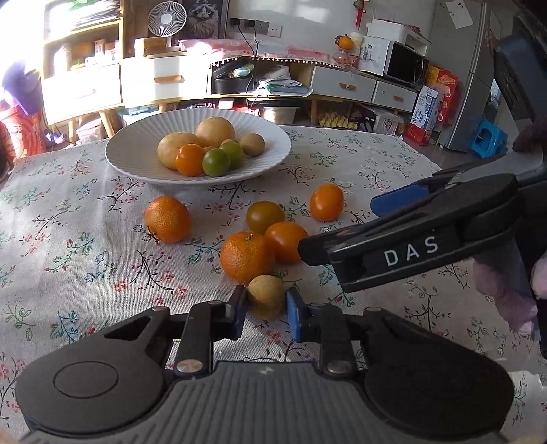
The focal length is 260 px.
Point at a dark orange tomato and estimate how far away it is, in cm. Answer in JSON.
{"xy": [327, 199], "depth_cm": 22.0}
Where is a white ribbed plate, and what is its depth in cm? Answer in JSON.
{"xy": [132, 151], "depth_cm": 25.0}
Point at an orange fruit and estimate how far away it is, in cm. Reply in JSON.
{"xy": [168, 219], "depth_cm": 17.5}
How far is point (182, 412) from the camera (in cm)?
4.3
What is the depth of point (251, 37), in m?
0.995
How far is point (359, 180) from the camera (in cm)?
31.1
